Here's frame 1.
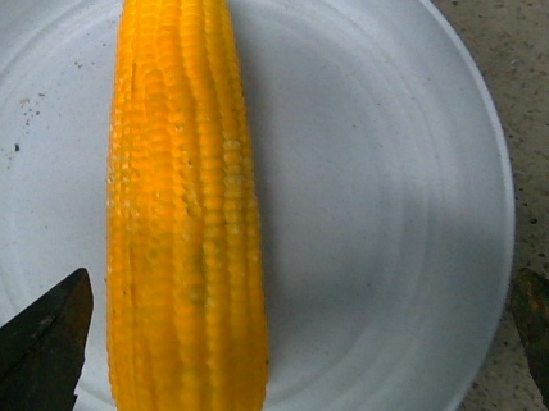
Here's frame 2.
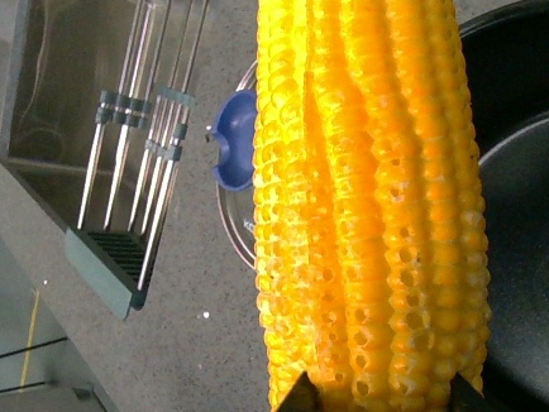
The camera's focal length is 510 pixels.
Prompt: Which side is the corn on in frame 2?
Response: right

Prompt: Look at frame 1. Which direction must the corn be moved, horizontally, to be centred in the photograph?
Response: right

